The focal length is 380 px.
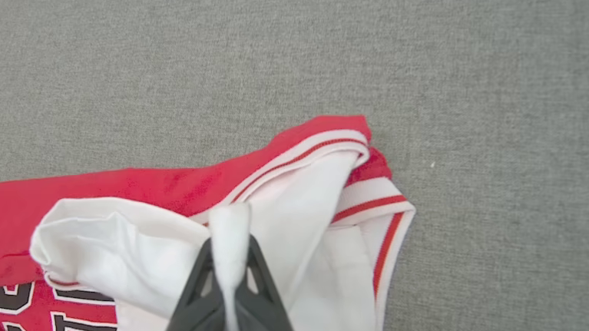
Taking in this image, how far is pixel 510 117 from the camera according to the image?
182mm

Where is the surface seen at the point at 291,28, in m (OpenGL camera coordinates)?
(-0.003, 0.074, -0.219)

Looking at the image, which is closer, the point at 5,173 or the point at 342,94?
the point at 342,94

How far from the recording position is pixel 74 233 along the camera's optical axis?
11.9 centimetres

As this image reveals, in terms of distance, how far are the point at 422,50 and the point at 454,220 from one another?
83mm

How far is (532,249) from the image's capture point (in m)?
0.163

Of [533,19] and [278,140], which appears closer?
[278,140]

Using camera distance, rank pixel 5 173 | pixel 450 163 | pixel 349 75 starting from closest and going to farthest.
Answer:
pixel 450 163 → pixel 349 75 → pixel 5 173

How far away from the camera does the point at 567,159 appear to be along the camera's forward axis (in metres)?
0.173

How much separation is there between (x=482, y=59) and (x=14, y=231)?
264 mm

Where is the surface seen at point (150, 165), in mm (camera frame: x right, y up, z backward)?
(-82, 1, -206)

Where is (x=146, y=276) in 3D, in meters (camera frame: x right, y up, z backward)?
(-0.048, -0.036, -0.114)

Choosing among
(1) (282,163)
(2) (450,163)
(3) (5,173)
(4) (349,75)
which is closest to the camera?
(1) (282,163)

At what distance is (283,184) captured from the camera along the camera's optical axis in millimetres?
152

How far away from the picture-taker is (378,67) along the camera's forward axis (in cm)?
20.1

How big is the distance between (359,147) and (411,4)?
3.86 inches

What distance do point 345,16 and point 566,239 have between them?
0.143 metres

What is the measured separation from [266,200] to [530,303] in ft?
0.360

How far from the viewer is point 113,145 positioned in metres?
0.216

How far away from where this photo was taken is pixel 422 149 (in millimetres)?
183

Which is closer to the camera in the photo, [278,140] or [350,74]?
[278,140]

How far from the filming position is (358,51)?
206 millimetres

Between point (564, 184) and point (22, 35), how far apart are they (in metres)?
0.355
